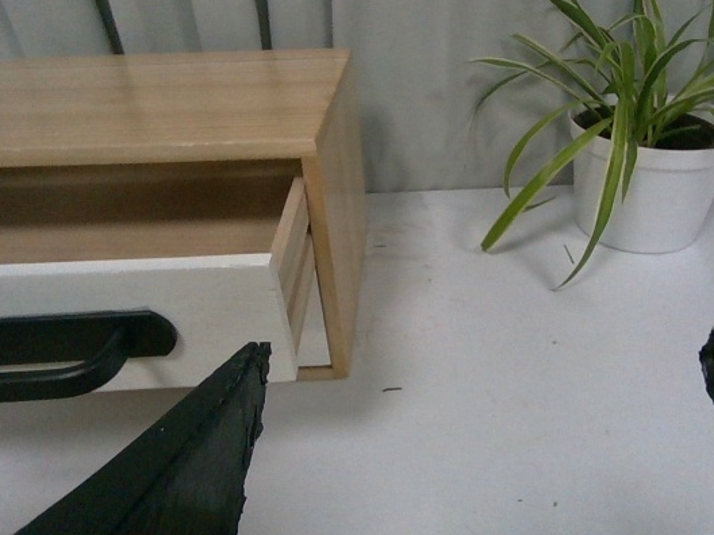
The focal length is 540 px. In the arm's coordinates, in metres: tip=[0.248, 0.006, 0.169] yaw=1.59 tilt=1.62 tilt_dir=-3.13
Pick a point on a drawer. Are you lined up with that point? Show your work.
Drawer: pixel (137, 295)
Spot straight below the gripper: below the image
Offset right in the image ≈ -0.144 m
Offset up in the image ≈ 0.130 m
Image right, in the arm's axes = (cos(yaw), sin(yaw)) = (cos(1.59), sin(1.59)) = (-0.019, 1.000)
Image up, in the arm's axes = (-sin(yaw), cos(yaw)) = (-1.000, -0.019)
Move = offset right · image right + offset up · image up = -0.144 · (-0.019, 1.000) + 0.130 · (-1.000, -0.019) = (-0.127, -0.146) m
Goal = tip + move = (0.248, 0.006) + (-0.127, -0.146) = (0.121, -0.140) m
Length of the move = √((-0.127)² + (-0.146)²) = 0.194 m
Lined up (within 0.02 m)? 0.194 ≥ 0.02, so no
